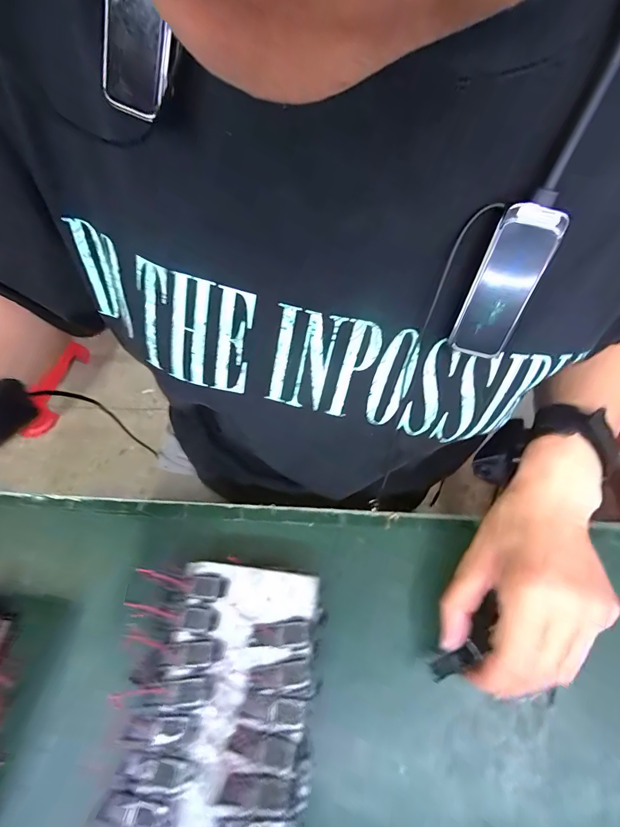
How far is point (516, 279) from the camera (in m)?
0.164
